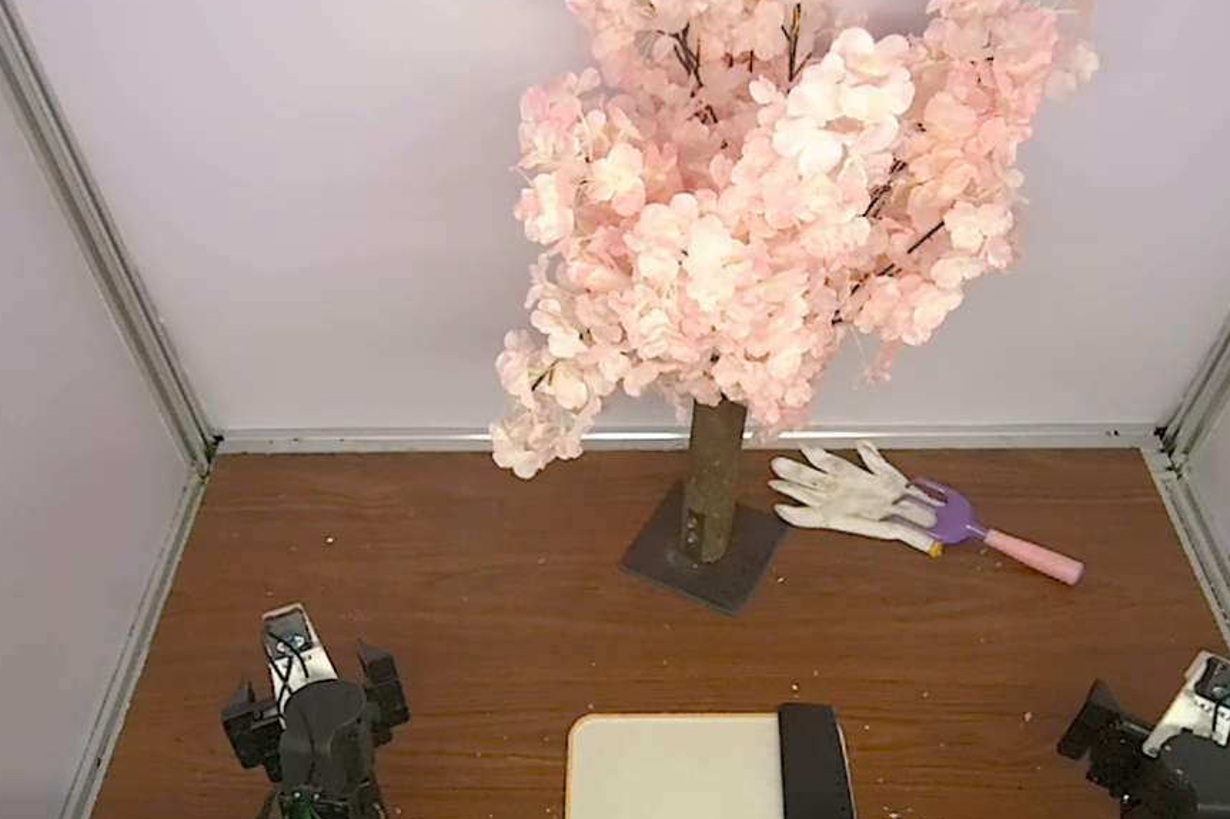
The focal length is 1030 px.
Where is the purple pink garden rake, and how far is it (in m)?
(956, 522), 1.136 m
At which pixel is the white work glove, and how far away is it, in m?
(815, 485), 1.187 m
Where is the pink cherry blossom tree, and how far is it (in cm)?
(737, 187), 61.7 cm
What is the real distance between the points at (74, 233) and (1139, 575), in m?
1.146
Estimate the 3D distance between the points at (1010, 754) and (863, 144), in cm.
65.2
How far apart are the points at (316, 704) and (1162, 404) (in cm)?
105.1
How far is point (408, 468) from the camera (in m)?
1.248
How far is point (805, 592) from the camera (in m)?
1.103
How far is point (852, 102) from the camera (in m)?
0.521
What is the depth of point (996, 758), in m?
0.969
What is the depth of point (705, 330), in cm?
70.5
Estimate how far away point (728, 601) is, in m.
1.093
